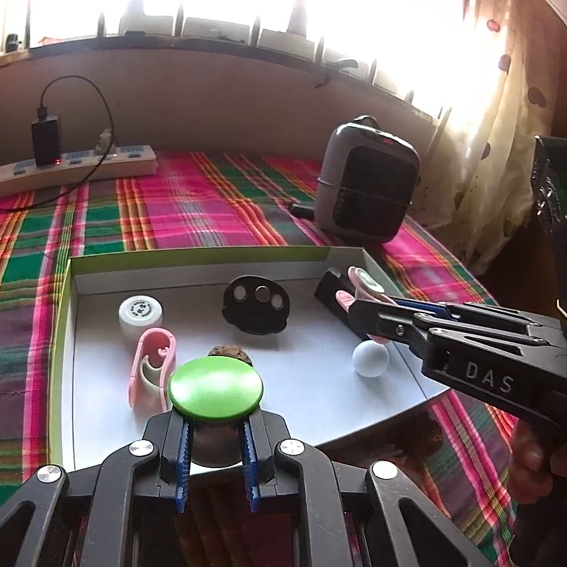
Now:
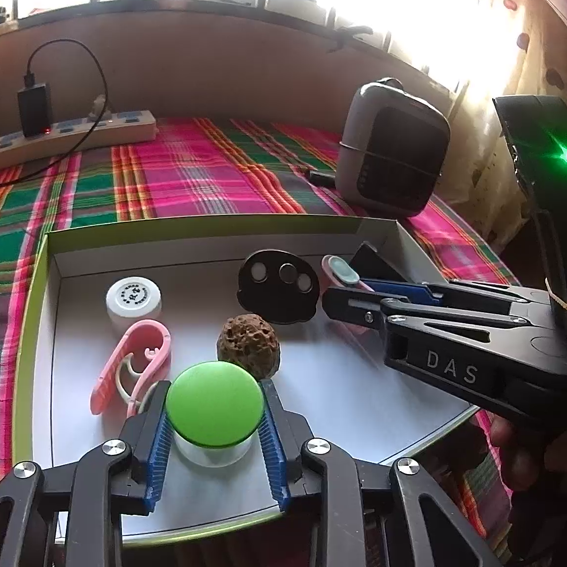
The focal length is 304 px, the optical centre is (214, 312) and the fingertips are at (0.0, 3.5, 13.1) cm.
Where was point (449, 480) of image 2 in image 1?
[407, 464]
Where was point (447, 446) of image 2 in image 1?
[399, 431]
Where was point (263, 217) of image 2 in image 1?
[248, 249]
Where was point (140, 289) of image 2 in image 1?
[146, 305]
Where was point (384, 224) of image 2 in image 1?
[351, 252]
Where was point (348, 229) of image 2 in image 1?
[319, 257]
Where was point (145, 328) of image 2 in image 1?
[156, 334]
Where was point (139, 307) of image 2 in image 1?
[145, 319]
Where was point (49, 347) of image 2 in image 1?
[71, 350]
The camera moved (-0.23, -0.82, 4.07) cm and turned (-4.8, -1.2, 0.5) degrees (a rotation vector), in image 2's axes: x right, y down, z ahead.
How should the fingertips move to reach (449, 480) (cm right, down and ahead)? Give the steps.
In image 1: (407, 464)
Lens distortion: too large to triangulate
Estimated depth ~ 10.7 cm
Right of the camera ~ 12.6 cm
Down from the camera ~ 9.0 cm
Offset = (right, down, depth) - fingertips = (12.6, 9.0, 10.7) - (0.0, 3.5, 13.1) = (12.6, 5.5, -2.4) cm
Would the fingertips close on that exact spot? no
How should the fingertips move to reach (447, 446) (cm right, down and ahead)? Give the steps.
In image 1: (399, 431)
Lens distortion: too large to triangulate
Estimated depth ~ 11.1 cm
Right of the camera ~ 12.1 cm
Down from the camera ~ 6.9 cm
Offset = (right, down, depth) - fingertips = (12.1, 6.9, 11.1) - (0.0, 3.5, 13.1) = (12.1, 3.4, -2.0) cm
Would the fingertips close on that exact spot? no
